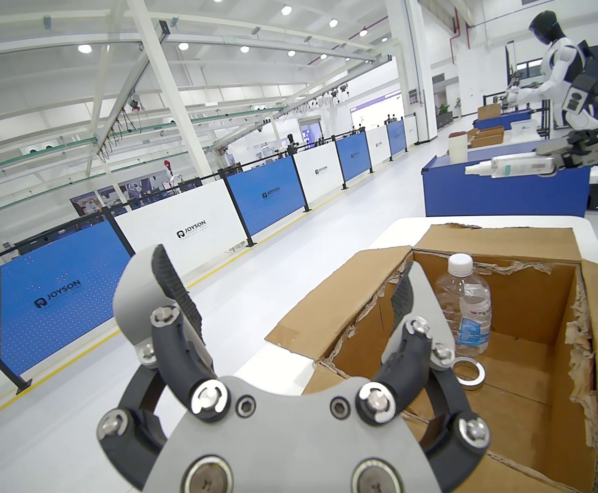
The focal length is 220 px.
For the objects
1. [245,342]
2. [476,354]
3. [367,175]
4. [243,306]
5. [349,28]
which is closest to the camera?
[476,354]

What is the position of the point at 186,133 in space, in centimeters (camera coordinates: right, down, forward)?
(-130.3, -148.4, 273.1)

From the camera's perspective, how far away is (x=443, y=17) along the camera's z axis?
896.5 cm

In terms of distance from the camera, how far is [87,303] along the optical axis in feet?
7.125

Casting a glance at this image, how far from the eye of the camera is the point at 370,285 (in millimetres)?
373

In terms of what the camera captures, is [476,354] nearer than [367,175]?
Yes

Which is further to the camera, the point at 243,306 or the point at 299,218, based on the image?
the point at 299,218

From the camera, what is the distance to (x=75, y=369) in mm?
1862

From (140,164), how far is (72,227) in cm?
630.3

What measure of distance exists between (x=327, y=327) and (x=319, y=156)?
4134mm

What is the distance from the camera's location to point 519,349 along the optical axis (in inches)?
14.03

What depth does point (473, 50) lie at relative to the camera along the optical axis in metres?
9.355

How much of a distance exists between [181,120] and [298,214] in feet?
7.380

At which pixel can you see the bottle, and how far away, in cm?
[466, 304], 33.4 cm

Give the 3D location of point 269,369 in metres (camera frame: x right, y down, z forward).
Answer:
(-0.044, 0.246, 0.468)

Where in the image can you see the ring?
(468, 373)

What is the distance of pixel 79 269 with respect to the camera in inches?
83.08

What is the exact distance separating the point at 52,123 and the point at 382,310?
841.5cm

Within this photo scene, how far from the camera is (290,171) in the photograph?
357.8cm
